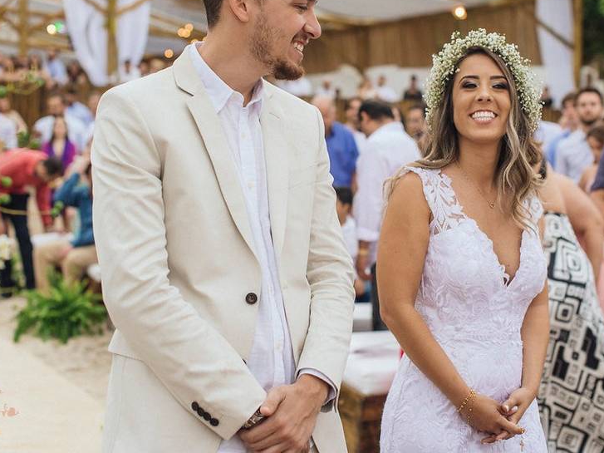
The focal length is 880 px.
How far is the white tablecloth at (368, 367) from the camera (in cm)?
417.2
